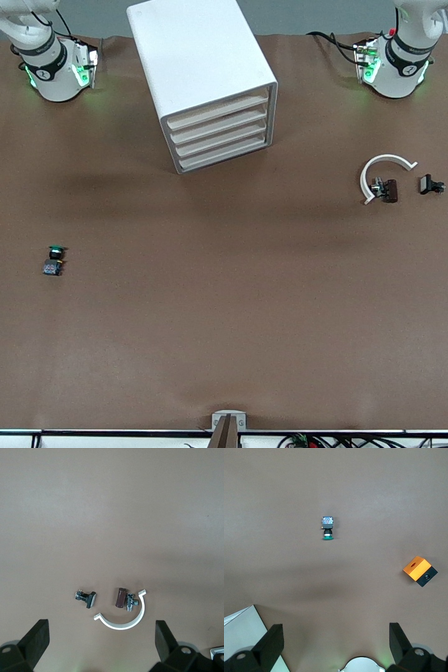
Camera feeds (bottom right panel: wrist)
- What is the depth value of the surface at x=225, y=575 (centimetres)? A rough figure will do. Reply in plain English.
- Seen from the camera, the surface at x=225, y=575 lies at a depth of 72 centimetres.
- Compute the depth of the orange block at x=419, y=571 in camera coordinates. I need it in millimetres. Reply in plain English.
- The camera is separated from the orange block at x=419, y=571 by 567 millimetres.
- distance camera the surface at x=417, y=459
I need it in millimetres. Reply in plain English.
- The surface at x=417, y=459 lies at roughly 579 millimetres from the camera.
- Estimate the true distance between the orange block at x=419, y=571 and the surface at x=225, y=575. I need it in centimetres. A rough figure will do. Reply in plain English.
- The vector from the orange block at x=419, y=571 to the surface at x=225, y=575 has a length of 71 centimetres.
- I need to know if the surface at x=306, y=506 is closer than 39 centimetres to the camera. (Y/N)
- N.
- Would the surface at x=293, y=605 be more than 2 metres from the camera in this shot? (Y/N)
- N.
